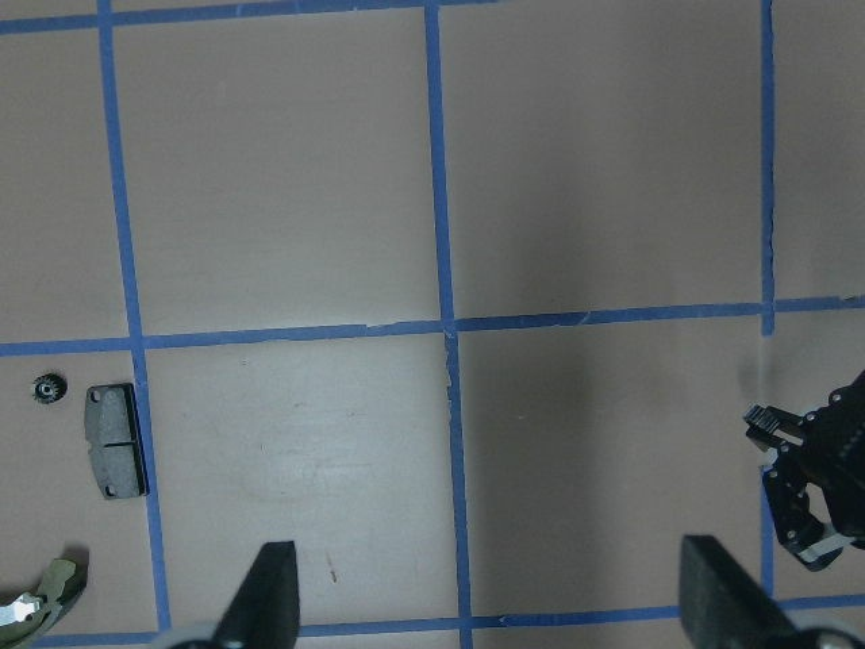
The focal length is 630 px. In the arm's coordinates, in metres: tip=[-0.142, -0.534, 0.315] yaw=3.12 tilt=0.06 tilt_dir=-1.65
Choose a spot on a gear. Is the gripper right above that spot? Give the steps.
Gear: pixel (49, 388)
Going straight down, the gripper lands at: (454, 379)
Error right in the image ~ -0.312 m
Error up in the image ~ 0.000 m
Image right, in the arm's axes = (cos(yaw), sin(yaw)) = (cos(3.12), sin(3.12)) = (-1.000, 0.022)
Image up, in the arm's axes = (-sin(yaw), cos(yaw)) = (-0.022, -1.000)
Move = error right * image right + error up * image up = -0.312 * (-1.000, 0.022) + 0.000 * (-0.022, -1.000) = (0.312, -0.007) m
Target = tip + move = (-0.142, -0.534) + (0.312, -0.007) = (0.170, -0.541) m
Length of the move = sqrt(0.312**2 + (-0.007)**2) = 0.312 m
Lined up (within 0.02 m)? 0.312 >= 0.02, so no
